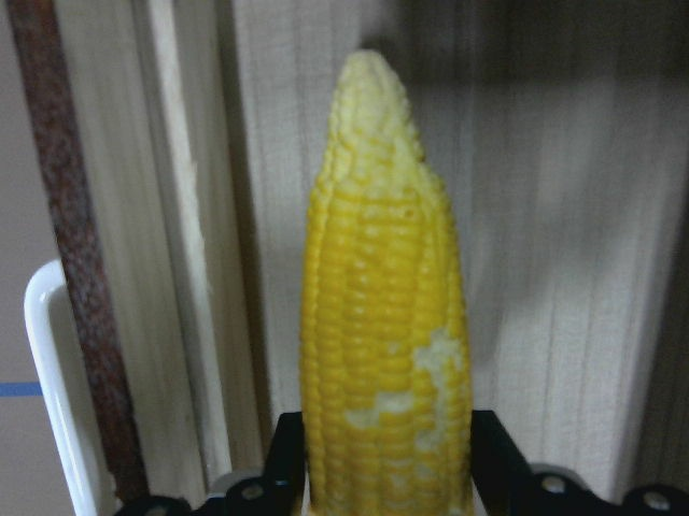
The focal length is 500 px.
- pixel (x=188, y=83) z distance from camera (inches): 5.9
- pixel (x=380, y=217) depth from viewpoint (inches): 4.8
- camera-to-pixel (x=509, y=427) distance (inches): 8.5
- 3D dist pixel (x=188, y=83) to pixel (x=603, y=314) (inches): 6.8
- camera range to pixel (x=364, y=278) (inches): 4.8
- direct distance pixel (x=364, y=278)–pixel (x=311, y=213) (inches): 0.9
- camera range to pixel (x=311, y=213) (inches): 5.2
